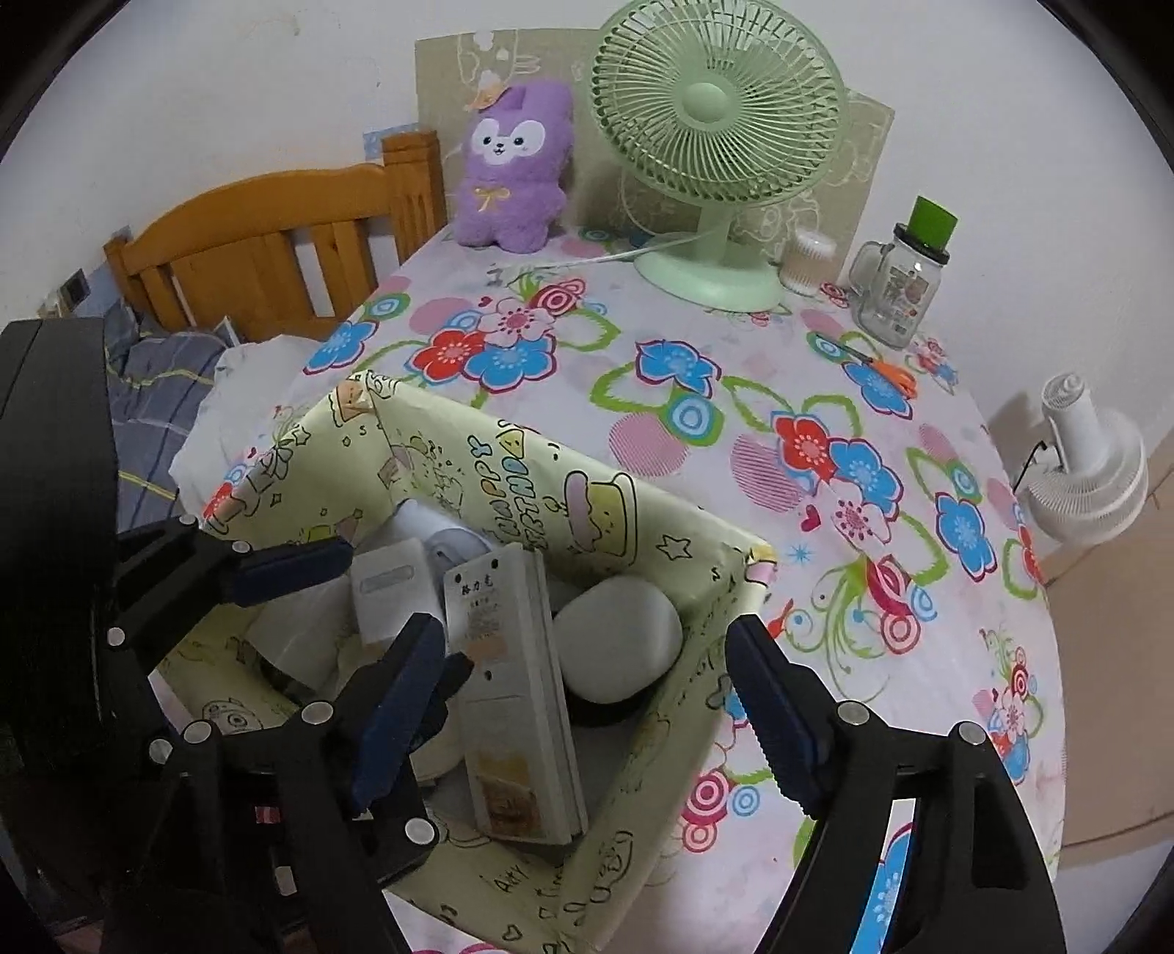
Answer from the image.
width (the rounded white case): 2.1 in
the grey-white flat card pack @ (507, 683) to the rounded white case @ (617, 646) straight line: 1.8 in
the grey-white flat card pack camera distance: 6.3 in
